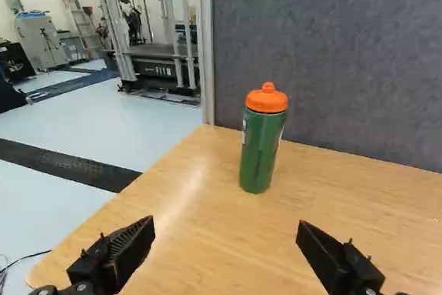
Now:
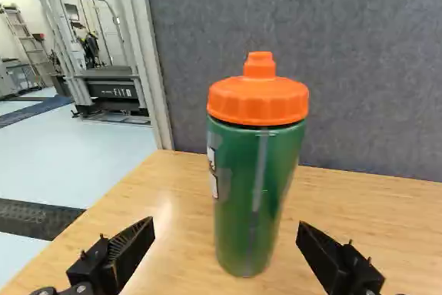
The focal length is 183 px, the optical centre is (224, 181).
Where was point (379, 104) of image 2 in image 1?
[364, 103]
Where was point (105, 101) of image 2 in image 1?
[147, 78]
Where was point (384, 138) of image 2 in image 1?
[367, 128]
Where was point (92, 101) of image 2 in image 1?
[136, 77]
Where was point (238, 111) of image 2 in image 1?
[257, 106]
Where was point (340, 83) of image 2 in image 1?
[336, 86]
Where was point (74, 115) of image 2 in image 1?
[119, 89]
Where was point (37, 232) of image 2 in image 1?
[97, 183]
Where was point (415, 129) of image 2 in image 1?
[390, 124]
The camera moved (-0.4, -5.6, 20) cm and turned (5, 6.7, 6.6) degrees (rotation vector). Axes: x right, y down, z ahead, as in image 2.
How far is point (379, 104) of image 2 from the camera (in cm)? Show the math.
Match in image 1: (364, 103)
Lens distortion: small
Without the rotation = (364, 103) rotated by (-5, -6.7, -6.6) degrees = (321, 113)
Shift in x = 321 − 379 = -58 px
Pixels from centre = 321 − 224 = 97 px
Depth = (focal length × move right − pixels from centre × move ahead) / shift = (183 × (-0.4) − 97 × 20) / (-58) = (-73.2 − 1940) / (-58) = -2013.2 / (-58) = 34.7 cm
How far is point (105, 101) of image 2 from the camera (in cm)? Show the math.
Match in image 1: (147, 78)
Lens distortion: small
Without the rotation = (147, 78) rotated by (-5, -6.7, -6.6) degrees = (114, 103)
Shift in x = 114 − 105 = 9 px, too small to triangulate
Estimated depth ≈ 239.5 cm
